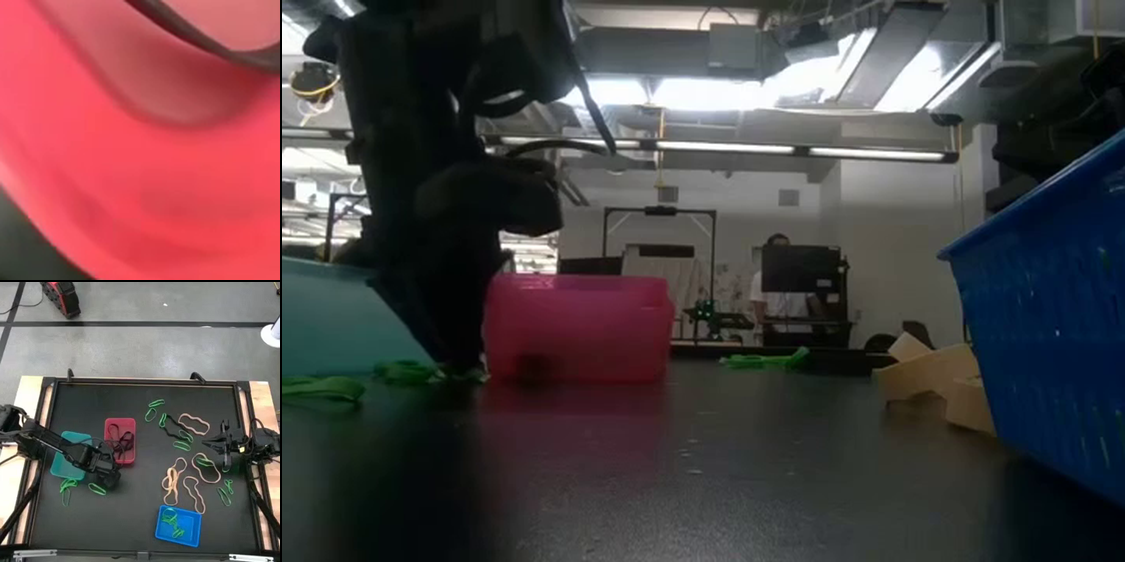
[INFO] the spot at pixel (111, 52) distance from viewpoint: 10.5 cm
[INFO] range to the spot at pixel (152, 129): 9.9 cm
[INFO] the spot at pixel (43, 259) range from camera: 11.1 cm
